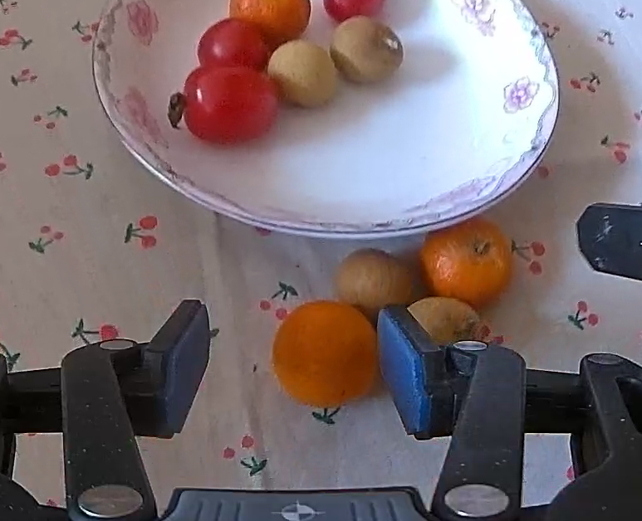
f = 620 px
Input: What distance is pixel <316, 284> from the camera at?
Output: 0.216 m.
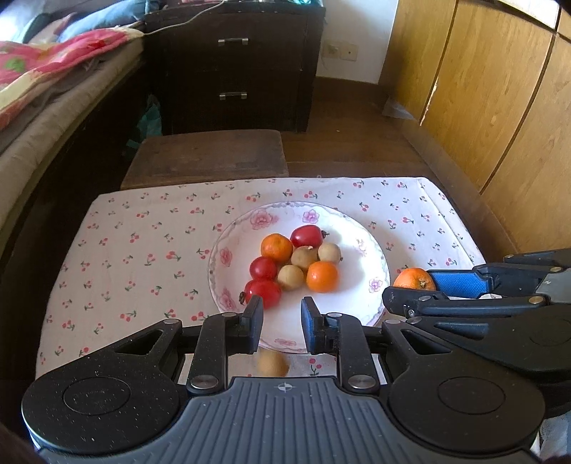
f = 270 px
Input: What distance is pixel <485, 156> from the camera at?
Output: 0.611 m.
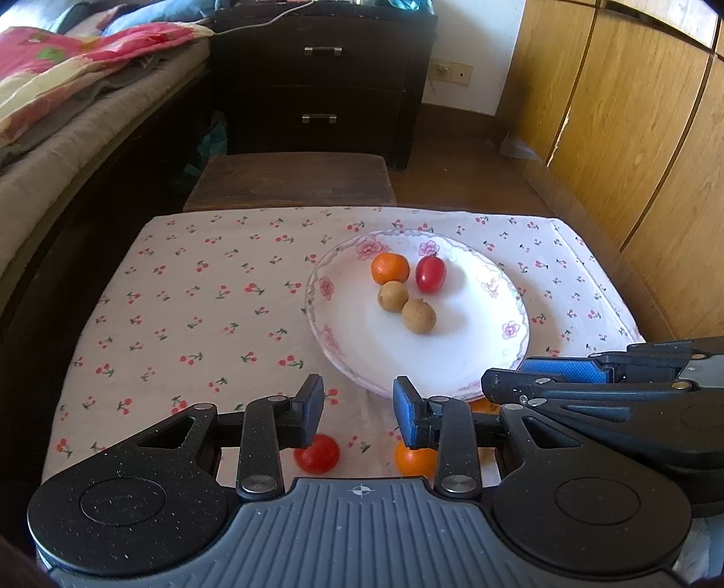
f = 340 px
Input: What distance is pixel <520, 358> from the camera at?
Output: 0.232 m.
